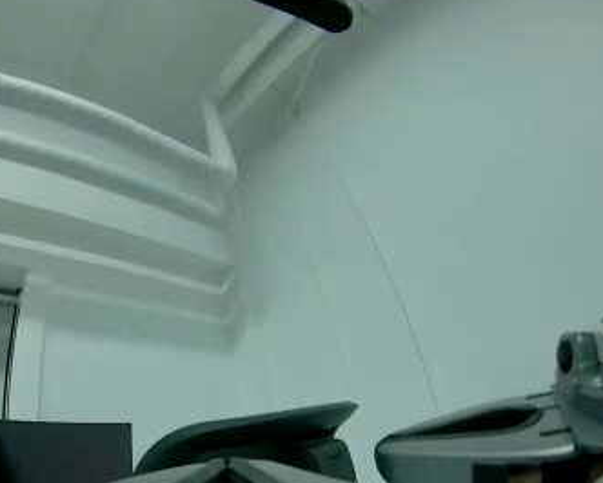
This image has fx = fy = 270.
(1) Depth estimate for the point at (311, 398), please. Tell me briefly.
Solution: 108 centimeters from the camera.
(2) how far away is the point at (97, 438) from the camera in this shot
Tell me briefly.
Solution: Estimated at 48 centimeters.
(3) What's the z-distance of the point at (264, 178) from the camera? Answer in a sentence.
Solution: The depth is 182 centimeters.
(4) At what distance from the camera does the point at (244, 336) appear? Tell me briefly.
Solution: Roughly 142 centimeters.
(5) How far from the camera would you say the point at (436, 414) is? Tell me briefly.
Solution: Roughly 81 centimeters from the viewpoint.
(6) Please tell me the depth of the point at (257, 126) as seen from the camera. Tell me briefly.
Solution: Estimated at 204 centimeters.
